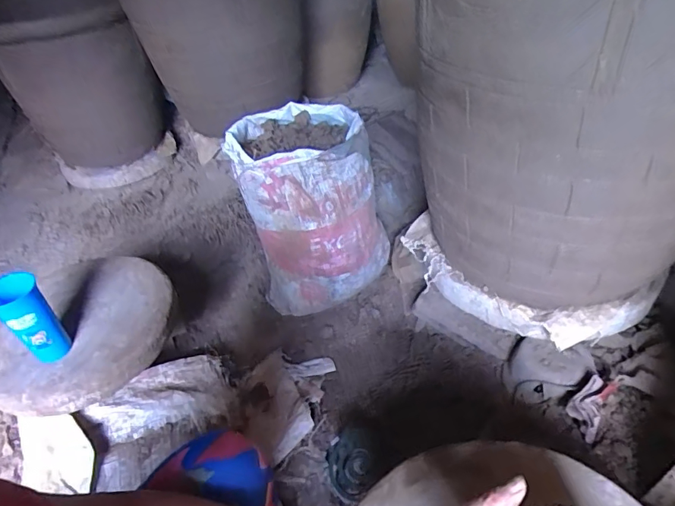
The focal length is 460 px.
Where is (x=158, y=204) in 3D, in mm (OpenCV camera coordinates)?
(-548, -149, 1409)

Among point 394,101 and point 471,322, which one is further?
point 394,101

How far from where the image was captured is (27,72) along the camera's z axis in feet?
3.593

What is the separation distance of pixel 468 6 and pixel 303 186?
464 millimetres

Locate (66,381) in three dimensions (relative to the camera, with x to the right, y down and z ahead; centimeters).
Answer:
(-43.7, 20.8, 74.0)

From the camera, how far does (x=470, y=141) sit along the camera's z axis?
554 mm

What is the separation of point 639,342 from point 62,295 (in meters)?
1.036

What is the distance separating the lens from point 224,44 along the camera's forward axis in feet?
3.067

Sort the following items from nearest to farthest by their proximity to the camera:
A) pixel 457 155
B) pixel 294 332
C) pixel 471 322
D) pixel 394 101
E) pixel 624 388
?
pixel 457 155
pixel 624 388
pixel 471 322
pixel 294 332
pixel 394 101

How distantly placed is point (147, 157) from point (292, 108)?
692 mm

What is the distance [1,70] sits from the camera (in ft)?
3.832

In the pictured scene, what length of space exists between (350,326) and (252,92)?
59.9 centimetres

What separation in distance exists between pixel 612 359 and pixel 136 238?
1.247 meters

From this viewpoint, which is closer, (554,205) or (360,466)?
(554,205)

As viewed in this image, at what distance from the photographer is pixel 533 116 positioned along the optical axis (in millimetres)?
473

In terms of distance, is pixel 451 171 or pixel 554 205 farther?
pixel 451 171

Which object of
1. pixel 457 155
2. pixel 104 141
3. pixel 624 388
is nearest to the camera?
pixel 457 155

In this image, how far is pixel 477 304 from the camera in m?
0.721

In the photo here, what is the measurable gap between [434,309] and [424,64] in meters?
0.501

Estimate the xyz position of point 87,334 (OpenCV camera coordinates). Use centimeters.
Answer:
(-43.9, 14.3, 80.6)

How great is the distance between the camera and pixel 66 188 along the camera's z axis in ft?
5.114

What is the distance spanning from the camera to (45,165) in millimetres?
1742

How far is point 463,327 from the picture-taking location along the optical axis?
86.7cm
